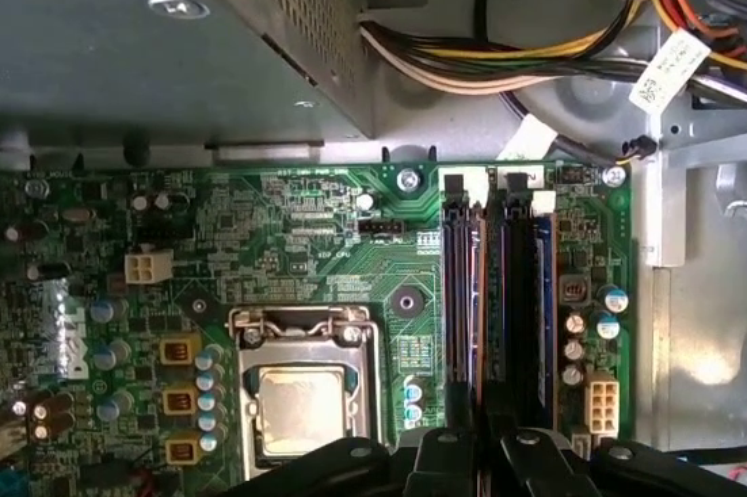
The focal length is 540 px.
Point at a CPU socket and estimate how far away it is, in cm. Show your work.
Pixel: (308, 359)
Endpoints: (238, 394), (378, 378)
Apparent size = sqrt((378 - 238)**2 + (394 - 378)**2) = 141 px
Real size ~ 5.0 cm
Depth = focal length * real size / apparent size = 540 * 5.0 / 141 = 19.1 cm
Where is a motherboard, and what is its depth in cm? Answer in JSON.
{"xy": [209, 322], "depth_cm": 19.3}
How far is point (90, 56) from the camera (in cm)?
7.8
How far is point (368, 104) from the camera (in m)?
0.183
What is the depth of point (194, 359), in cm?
18.8
